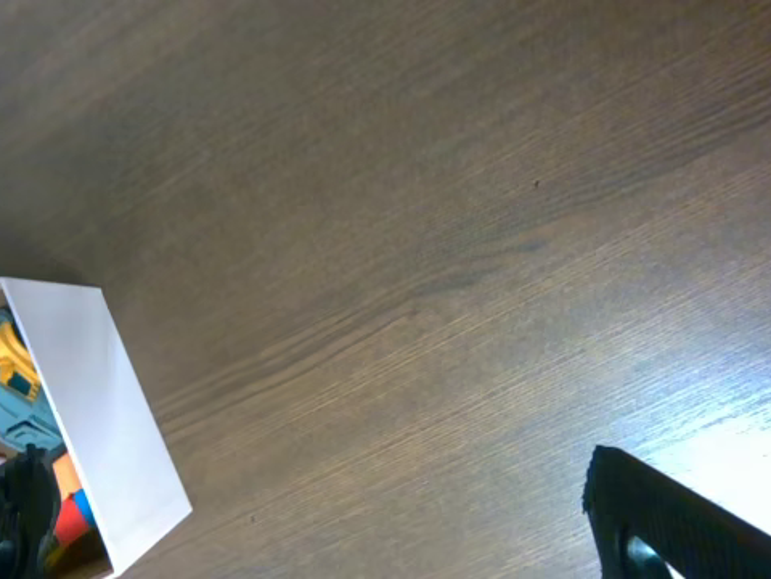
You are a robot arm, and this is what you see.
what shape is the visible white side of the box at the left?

it looks like a long, slanted four-sided panel.

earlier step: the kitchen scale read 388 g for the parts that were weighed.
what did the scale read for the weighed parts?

it read 388 g.

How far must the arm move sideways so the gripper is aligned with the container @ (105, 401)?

Left by 0.136 m.

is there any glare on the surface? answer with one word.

yes

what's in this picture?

a brown wood-grain surface seen from above, with part of a white-sided box holding some colorful items at the lower left and black gripper parts along the bottom edge.

